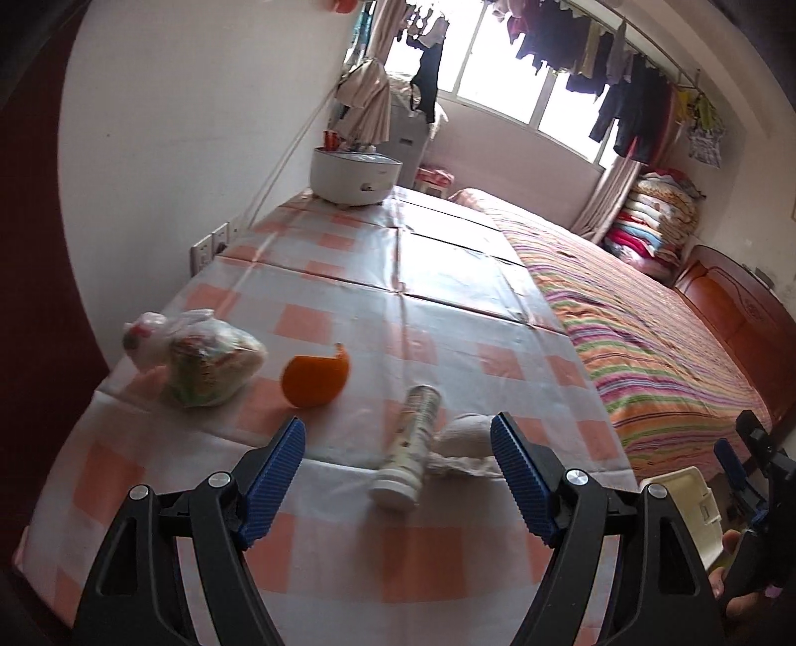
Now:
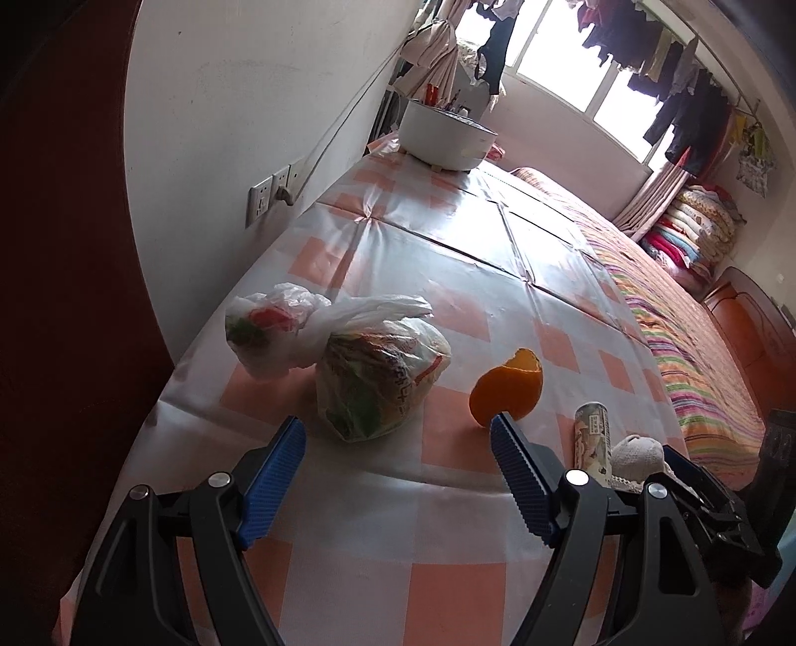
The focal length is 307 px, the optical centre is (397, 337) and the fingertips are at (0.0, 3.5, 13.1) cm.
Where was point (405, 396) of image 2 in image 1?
[207, 373]
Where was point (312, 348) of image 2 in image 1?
[160, 347]
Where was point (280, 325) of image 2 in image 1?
[141, 334]
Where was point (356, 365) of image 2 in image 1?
[181, 356]
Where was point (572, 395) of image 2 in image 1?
[416, 384]
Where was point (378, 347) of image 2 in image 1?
[190, 343]
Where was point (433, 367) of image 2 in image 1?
[231, 357]
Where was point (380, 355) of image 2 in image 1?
[191, 348]
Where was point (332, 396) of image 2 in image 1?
[173, 379]
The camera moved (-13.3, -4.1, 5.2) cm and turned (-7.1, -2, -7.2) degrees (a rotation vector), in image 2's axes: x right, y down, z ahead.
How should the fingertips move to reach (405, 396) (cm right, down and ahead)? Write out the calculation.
Match in image 1: (207, 373)
Lens distortion: too large to triangulate
Estimated depth ≈ 14.0 cm
Right of the camera = (x - centre x) · depth / focal length = (405 - 397) · 14.0 / 307 = 0.4 cm
Down from the camera = (y - centre y) · depth / focal length = (396 - 337) · 14.0 / 307 = 2.7 cm
Offset = (right, down, depth) - fingertips = (0.4, 2.7, 14.0) - (0.0, 3.5, 13.1) = (0.4, -0.8, 0.9) cm
Would closing now pinch that exact spot? maybe
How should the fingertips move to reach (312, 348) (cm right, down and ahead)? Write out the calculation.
Match in image 1: (160, 347)
Lens distortion: too large to triangulate
Estimated depth ≈ 12.6 cm
Right of the camera = (x - centre x) · depth / focal length = (312 - 397) · 12.6 / 307 = -3.5 cm
Down from the camera = (y - centre y) · depth / focal length = (348 - 337) · 12.6 / 307 = 0.5 cm
Offset = (right, down, depth) - fingertips = (-3.5, 0.5, 12.6) - (0.0, 3.5, 13.1) = (-3.5, -3.0, -0.5) cm
Would closing now pinch that exact spot? no
